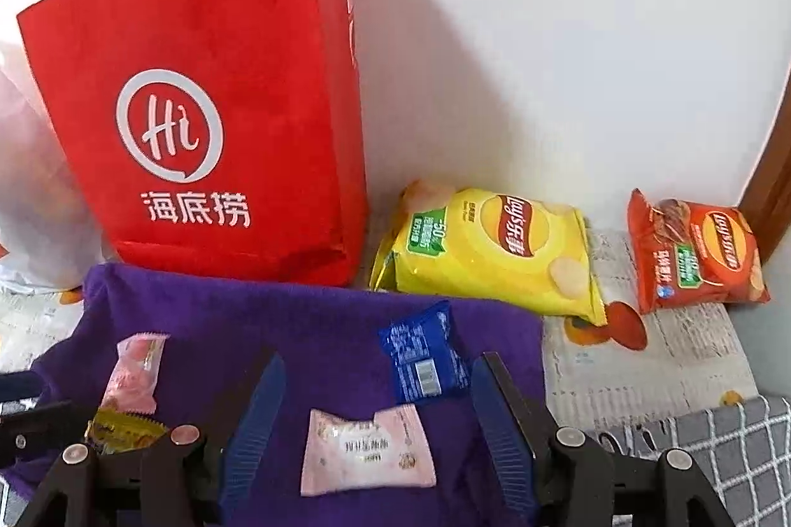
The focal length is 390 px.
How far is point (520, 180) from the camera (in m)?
0.351
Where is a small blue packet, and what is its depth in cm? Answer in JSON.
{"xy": [425, 352], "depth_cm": 24.7}
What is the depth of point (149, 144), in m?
0.225
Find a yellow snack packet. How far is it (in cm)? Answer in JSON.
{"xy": [125, 428], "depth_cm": 17.9}
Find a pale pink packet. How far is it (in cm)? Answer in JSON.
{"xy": [367, 450], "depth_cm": 20.6}
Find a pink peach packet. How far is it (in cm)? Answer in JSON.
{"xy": [136, 377], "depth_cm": 23.3}
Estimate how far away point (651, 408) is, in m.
0.225
